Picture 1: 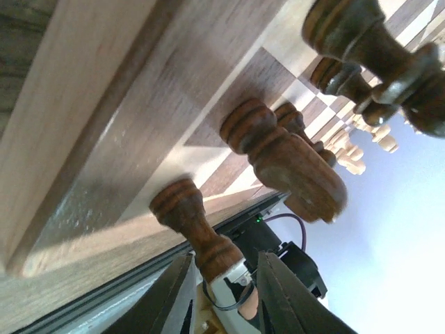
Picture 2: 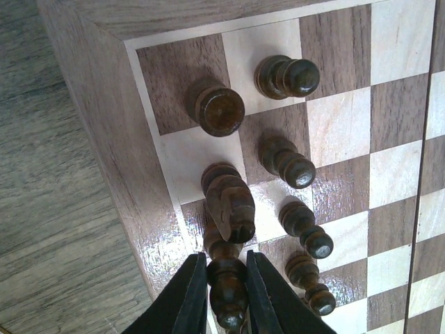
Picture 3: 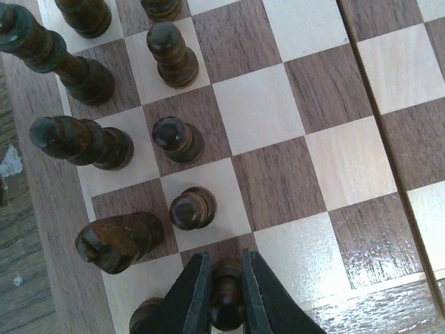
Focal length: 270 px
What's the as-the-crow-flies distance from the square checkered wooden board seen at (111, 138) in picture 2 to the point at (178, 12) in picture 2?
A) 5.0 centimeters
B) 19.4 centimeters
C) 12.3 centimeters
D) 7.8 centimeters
A

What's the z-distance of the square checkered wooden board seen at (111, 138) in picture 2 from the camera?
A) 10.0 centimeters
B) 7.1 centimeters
A

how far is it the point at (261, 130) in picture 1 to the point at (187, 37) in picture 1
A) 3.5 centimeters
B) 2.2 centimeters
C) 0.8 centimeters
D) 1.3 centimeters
A

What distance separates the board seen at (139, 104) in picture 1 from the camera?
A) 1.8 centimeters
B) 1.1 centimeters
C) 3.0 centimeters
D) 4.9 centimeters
D

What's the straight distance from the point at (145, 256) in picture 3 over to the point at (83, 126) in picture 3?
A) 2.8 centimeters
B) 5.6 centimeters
B

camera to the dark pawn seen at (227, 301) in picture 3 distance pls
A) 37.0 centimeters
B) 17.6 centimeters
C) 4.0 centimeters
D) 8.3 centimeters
D

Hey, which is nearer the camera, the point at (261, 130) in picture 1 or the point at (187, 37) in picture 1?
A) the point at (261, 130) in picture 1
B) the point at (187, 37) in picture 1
B

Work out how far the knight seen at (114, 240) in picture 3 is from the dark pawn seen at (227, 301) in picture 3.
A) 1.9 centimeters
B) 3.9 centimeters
B

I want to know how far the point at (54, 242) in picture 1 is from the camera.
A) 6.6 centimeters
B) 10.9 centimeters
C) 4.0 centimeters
A

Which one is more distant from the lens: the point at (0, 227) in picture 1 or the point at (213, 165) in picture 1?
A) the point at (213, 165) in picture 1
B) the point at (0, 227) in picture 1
A

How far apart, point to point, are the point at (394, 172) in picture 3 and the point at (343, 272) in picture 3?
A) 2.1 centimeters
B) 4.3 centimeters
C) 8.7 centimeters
B

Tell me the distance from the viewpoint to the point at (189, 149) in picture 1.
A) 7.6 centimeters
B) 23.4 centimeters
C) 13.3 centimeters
A

